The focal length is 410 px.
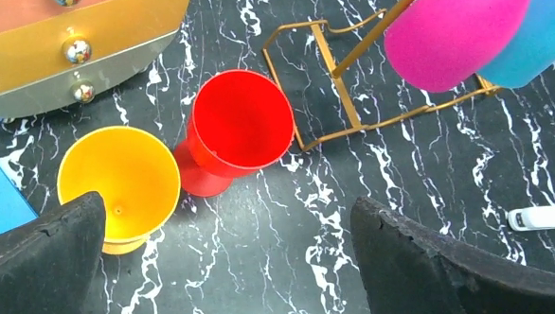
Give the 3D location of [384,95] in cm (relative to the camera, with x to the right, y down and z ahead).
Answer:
(15.0, -8.6, 59.7)

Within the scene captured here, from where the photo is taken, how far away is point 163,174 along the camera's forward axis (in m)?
0.326

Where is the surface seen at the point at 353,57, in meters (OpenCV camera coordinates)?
(0.085, -0.113, 0.476)

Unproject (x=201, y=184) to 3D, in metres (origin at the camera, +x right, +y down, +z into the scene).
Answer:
(-0.083, 0.030, 0.437)

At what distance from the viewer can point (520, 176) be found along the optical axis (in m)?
0.645

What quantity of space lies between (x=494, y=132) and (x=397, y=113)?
0.170 meters

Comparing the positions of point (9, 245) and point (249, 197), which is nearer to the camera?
point (9, 245)

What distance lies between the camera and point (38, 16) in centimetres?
26.9

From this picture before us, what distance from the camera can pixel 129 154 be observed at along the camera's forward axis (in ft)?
1.085

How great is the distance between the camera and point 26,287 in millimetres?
87

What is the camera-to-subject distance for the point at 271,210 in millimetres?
487

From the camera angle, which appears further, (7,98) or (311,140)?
(311,140)

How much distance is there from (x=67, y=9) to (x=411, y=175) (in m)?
0.461

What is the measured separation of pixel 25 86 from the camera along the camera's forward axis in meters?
0.333

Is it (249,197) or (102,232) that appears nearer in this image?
(102,232)

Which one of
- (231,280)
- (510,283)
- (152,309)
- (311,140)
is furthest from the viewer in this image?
(311,140)

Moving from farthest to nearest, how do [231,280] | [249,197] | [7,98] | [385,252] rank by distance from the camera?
1. [249,197]
2. [231,280]
3. [7,98]
4. [385,252]

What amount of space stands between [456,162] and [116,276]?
0.480m

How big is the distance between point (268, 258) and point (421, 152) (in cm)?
27.2

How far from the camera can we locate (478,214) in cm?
59.7

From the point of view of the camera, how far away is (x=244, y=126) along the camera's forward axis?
391 mm

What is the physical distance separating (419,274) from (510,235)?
58.9cm

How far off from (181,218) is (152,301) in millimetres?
90
